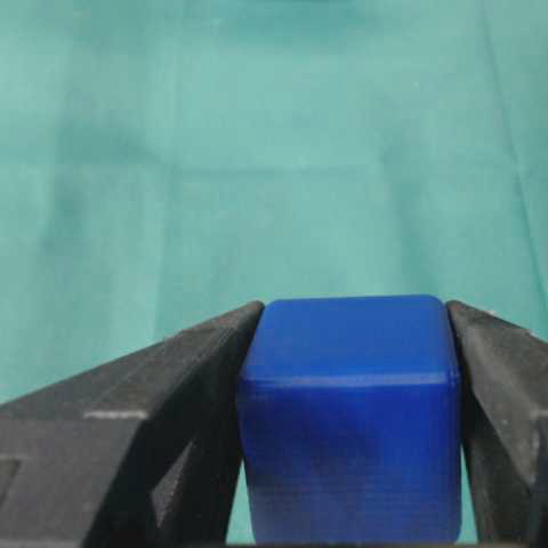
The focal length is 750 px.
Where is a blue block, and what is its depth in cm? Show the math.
Position in the image: (348, 399)
Endpoints: (239, 420), (458, 418)
Size in the image = √((458 - 239)² + (420 - 418)²) = 219 px
Physical size ≈ 3.7 cm
Depth = focal length · physical size / size in the image = 750 · 3.7 / 219 = 12.7 cm
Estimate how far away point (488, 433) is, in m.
0.11
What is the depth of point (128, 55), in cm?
50.2
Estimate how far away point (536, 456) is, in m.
0.09
